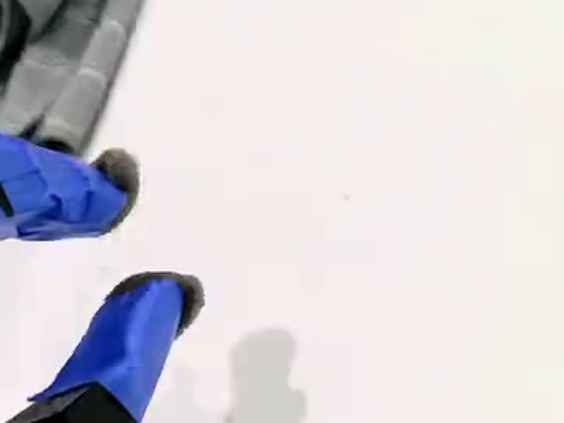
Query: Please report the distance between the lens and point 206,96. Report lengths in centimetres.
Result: 22.5 cm
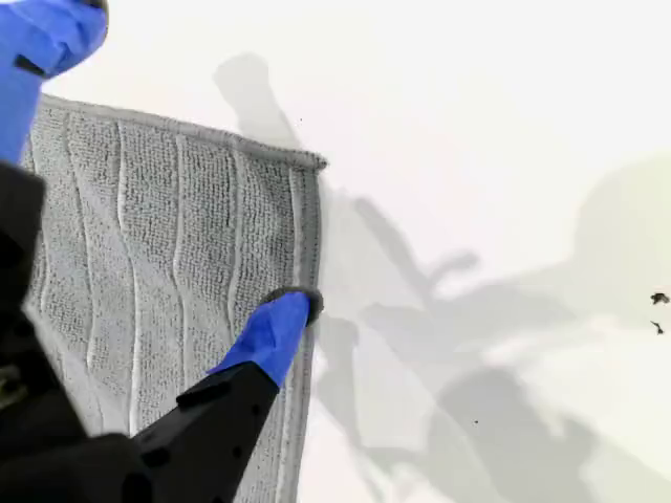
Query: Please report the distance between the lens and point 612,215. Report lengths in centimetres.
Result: 12.5 cm
